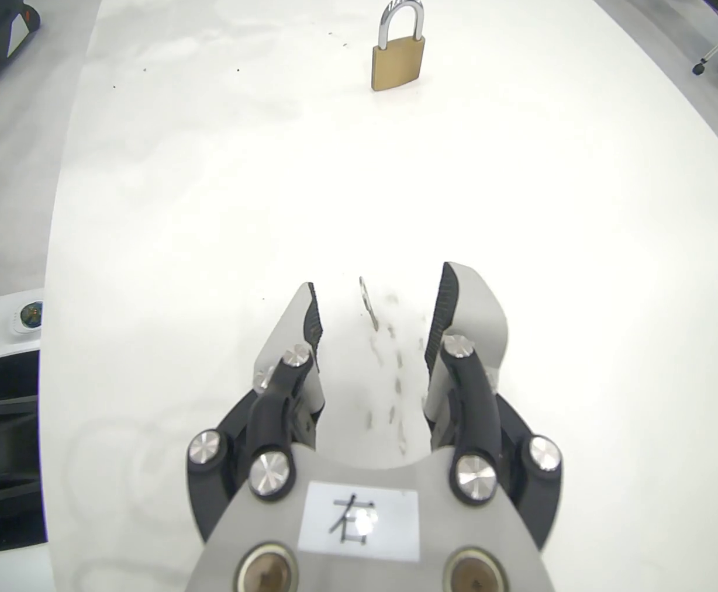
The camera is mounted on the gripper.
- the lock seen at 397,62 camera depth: 21.1 cm.
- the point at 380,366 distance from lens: 15.5 cm.
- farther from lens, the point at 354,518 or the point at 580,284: The point at 580,284.
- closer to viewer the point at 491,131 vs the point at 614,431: The point at 614,431.
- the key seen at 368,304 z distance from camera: 16.5 cm.
